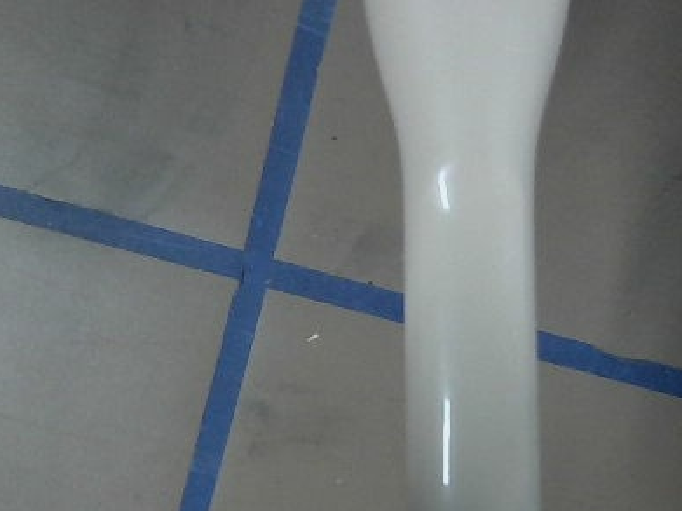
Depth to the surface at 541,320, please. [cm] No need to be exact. 27 centimetres
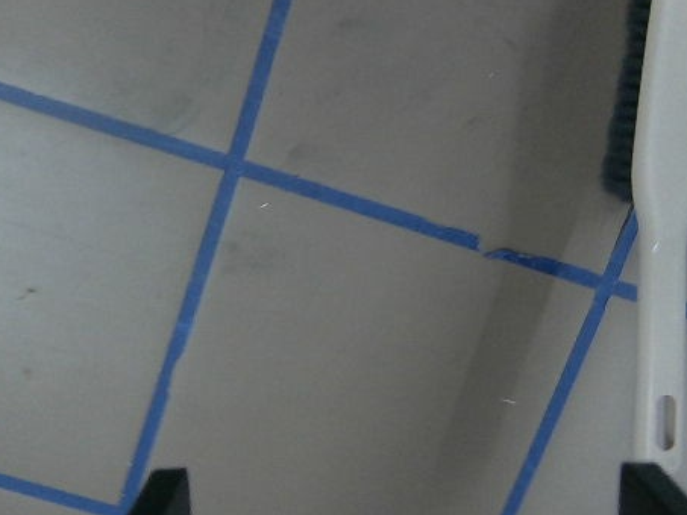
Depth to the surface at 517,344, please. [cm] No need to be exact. 44 centimetres
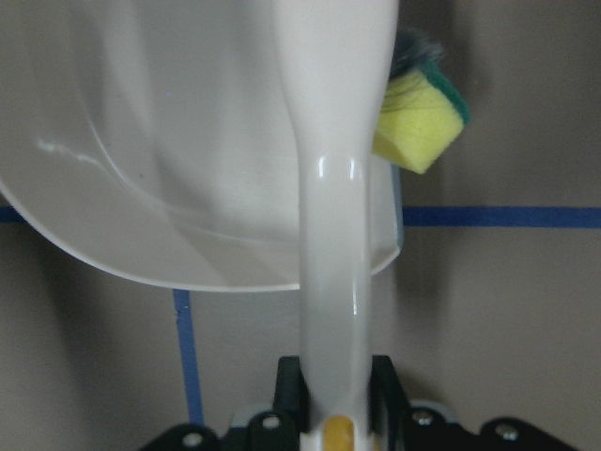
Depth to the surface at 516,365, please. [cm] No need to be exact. 22 centimetres
